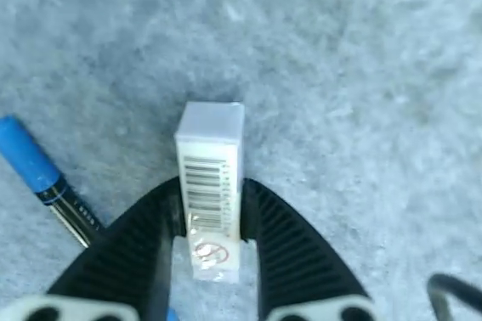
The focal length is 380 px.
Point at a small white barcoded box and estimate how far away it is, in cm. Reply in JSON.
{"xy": [209, 168], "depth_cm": 9.9}
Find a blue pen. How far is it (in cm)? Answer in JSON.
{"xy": [25, 160], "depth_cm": 11.9}
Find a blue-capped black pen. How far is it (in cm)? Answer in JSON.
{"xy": [39, 176], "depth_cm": 12.2}
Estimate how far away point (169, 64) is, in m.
0.10
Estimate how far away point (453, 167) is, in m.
0.12
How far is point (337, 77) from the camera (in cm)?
10.1
